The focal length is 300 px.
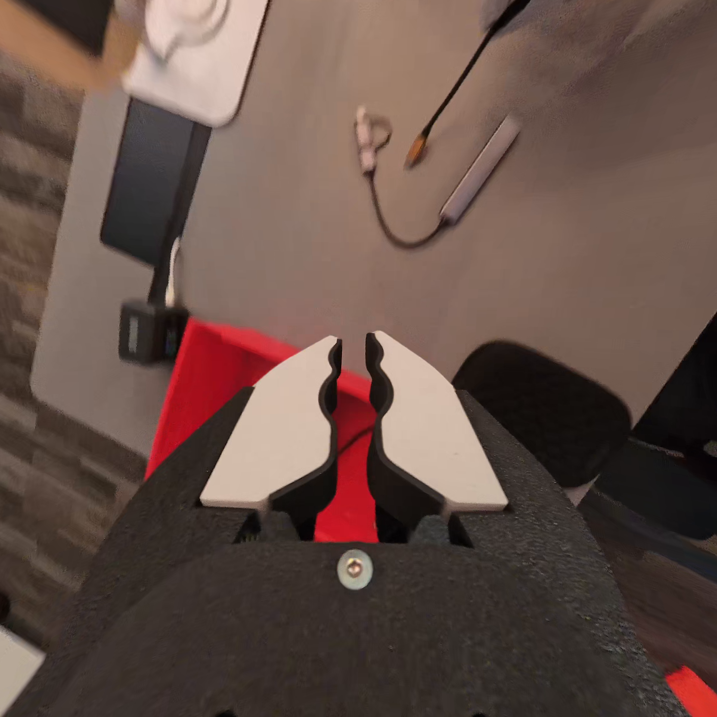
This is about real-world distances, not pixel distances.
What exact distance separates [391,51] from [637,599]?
1718 mm

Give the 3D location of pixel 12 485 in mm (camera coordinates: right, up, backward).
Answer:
(-1799, -660, -1562)

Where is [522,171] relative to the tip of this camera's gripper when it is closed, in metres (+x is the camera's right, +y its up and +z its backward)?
(0.169, 0.183, -0.165)

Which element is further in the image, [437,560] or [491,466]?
[491,466]

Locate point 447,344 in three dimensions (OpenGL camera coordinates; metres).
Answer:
(0.103, 0.017, -0.348)

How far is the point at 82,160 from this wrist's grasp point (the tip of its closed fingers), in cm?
50.0

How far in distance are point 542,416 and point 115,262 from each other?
566 mm

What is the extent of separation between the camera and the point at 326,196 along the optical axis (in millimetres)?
345

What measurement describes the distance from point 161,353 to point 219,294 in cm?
10.0

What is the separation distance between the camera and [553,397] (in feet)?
1.05

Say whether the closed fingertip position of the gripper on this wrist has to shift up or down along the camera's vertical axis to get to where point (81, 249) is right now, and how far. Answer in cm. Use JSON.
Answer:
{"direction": "up", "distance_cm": 14.1}

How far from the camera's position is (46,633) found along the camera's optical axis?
5.643ft

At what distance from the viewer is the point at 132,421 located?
0.44m

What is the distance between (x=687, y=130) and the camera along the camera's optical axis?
280mm

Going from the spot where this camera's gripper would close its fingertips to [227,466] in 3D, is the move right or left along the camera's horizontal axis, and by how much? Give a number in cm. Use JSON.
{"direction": "left", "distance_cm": 2.9}

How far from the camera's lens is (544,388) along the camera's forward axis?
1.054ft

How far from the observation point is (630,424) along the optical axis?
1.032 feet

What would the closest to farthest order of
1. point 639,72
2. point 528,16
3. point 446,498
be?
1. point 446,498
2. point 528,16
3. point 639,72

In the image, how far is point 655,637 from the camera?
1097 mm

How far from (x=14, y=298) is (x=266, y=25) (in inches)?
69.46

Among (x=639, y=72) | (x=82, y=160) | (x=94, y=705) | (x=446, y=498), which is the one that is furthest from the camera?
(x=82, y=160)

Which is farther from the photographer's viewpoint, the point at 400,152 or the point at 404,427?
the point at 400,152

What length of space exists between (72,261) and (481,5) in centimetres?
57.0

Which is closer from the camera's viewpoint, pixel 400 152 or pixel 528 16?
pixel 528 16

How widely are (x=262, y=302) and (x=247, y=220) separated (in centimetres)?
9.9

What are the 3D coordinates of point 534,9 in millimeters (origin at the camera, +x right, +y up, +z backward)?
(137, 273, -235)

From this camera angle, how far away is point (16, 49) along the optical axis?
7.63 inches
